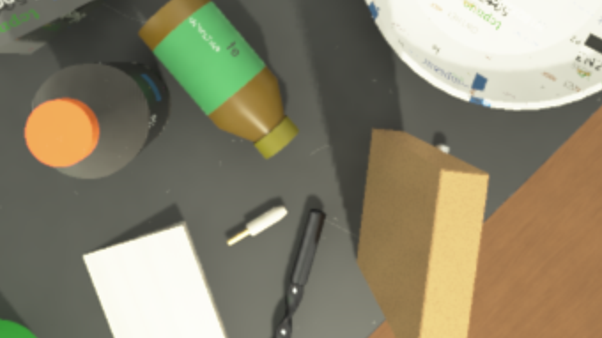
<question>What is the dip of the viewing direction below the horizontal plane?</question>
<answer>79°.</answer>
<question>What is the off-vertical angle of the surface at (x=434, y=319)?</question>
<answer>90°.</answer>
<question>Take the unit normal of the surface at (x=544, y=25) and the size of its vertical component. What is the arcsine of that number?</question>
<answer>90°.</answer>
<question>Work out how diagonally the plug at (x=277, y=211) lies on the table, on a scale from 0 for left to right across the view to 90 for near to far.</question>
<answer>31°.</answer>
